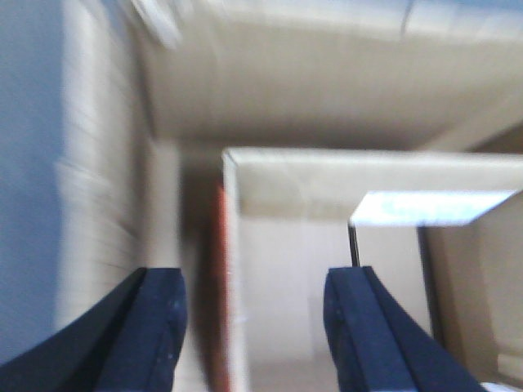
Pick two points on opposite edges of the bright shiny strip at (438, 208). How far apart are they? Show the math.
Real span ≈ 10.6 cm
Edges: (355, 209), (492, 208)
Span in pixels = √((492 - 355)² + (209 - 208)²) = 137 px
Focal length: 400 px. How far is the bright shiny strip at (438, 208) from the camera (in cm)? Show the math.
Distance from the camera = focal length · real span / span in pixels = 400 · 10.6 / 137 = 30.9 cm
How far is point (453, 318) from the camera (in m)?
0.34
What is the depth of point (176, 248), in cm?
31.6
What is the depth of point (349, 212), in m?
0.30
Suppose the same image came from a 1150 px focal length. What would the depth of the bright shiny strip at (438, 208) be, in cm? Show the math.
Distance from the camera = focal length · real span / span in pixels = 1150 · 10.6 / 137 = 89.0 cm
